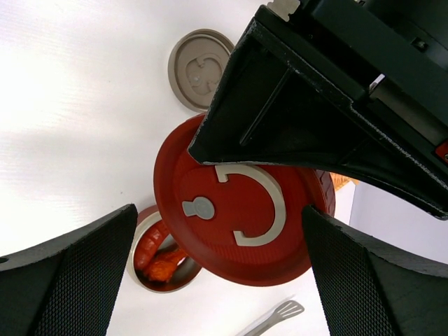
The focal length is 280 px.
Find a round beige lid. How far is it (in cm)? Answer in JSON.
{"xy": [199, 56], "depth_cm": 39.0}
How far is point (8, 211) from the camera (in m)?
0.303
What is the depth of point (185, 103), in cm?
38.8
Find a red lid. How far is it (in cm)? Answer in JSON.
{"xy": [232, 215], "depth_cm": 17.1}
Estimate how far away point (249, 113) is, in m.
0.127
